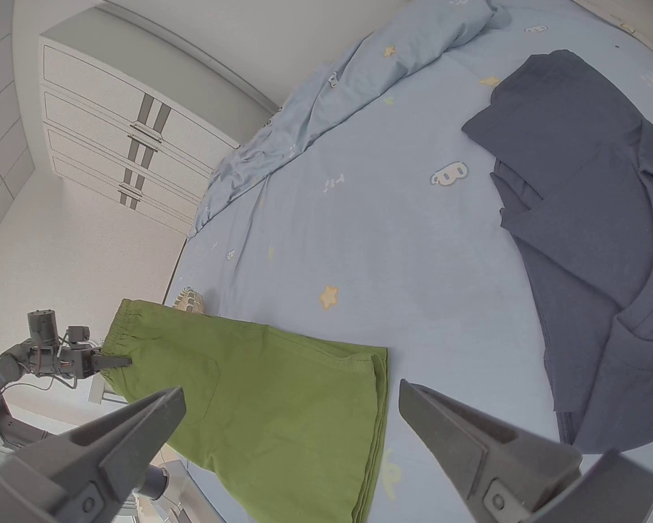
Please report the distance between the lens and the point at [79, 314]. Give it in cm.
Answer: 184.1 cm
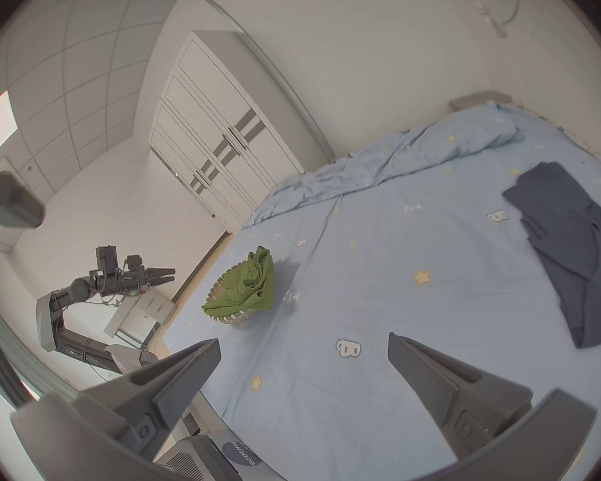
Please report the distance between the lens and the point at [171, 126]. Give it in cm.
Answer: 152.1 cm
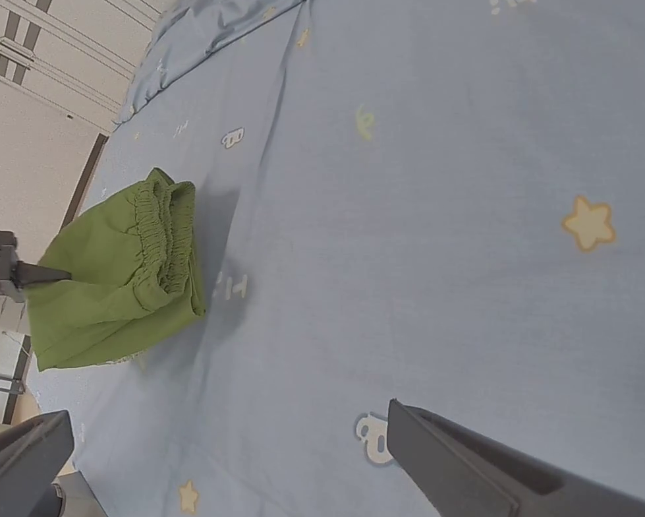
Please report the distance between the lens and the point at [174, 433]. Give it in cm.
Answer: 34.9 cm
